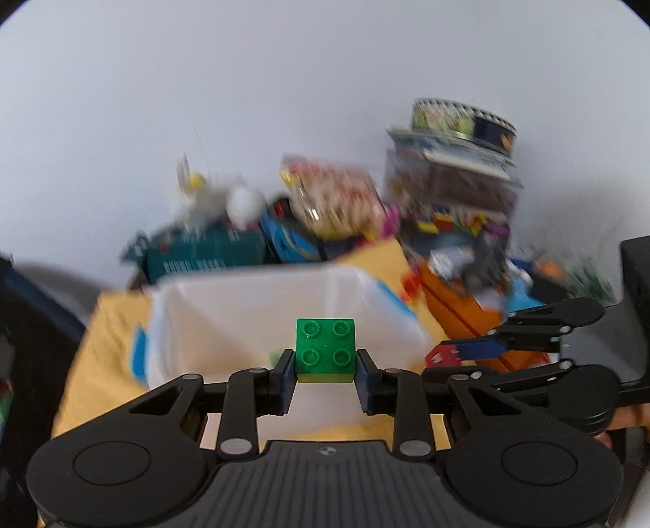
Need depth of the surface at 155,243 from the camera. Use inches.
Roughly 21.7in from the viewpoint.
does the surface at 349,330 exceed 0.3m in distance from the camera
no
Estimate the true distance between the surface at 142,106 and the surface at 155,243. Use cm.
Looks like 34.5cm.
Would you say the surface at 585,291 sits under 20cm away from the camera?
no
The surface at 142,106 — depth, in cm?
The surface at 142,106 sits about 52.1cm away.
